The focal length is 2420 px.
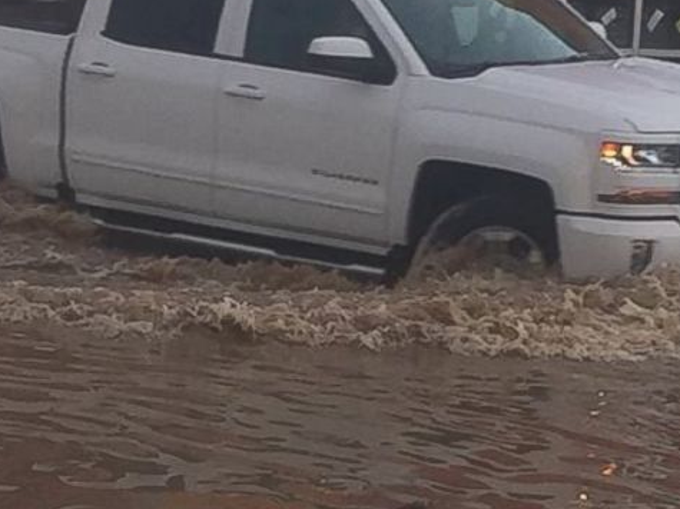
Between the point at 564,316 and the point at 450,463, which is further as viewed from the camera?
the point at 564,316

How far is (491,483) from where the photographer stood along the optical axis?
8.14 m

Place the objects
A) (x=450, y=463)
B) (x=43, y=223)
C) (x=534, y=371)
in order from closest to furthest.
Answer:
(x=450, y=463) < (x=534, y=371) < (x=43, y=223)

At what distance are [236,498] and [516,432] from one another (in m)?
1.55

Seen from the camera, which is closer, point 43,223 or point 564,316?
point 564,316

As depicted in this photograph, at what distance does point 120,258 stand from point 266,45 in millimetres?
1386

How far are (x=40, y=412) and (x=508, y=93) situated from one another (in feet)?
10.1

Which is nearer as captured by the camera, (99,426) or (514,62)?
(99,426)

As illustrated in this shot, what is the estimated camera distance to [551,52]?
11.7 metres

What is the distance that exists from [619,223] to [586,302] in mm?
368

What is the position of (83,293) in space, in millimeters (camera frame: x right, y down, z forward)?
(-1158, 179, 10932)

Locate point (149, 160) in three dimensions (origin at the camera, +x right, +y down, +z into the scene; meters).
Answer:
(-0.94, -0.46, 11.93)

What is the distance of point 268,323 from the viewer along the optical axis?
10.5m

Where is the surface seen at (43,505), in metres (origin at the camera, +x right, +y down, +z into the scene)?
(-0.91, 0.77, 7.46)

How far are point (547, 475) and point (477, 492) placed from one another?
0.39 m

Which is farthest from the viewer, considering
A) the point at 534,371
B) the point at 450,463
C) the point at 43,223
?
the point at 43,223

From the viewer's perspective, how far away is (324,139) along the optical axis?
11.3 metres

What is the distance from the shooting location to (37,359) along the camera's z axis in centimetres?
970

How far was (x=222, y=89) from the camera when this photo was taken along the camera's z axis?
11.6 meters

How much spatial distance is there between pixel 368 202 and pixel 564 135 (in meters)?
1.07

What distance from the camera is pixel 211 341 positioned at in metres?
10.3

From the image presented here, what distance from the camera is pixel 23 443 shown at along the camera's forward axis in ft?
27.1

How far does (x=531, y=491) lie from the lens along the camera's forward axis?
26.5ft
